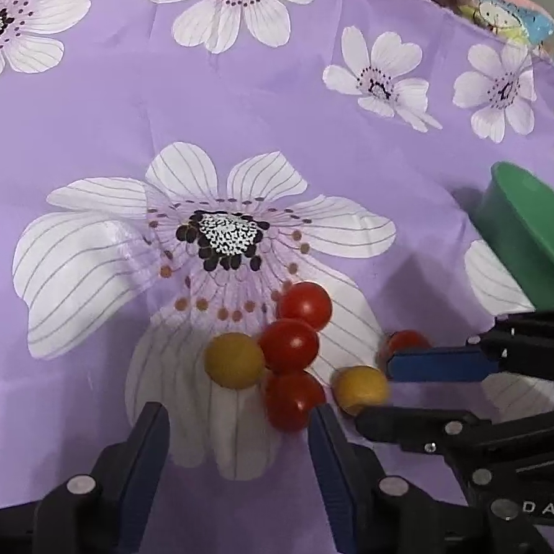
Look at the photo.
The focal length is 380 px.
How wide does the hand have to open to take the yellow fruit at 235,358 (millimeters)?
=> 27 mm
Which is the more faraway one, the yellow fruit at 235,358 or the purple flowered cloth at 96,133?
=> the purple flowered cloth
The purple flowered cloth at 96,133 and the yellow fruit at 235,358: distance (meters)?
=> 0.227 m
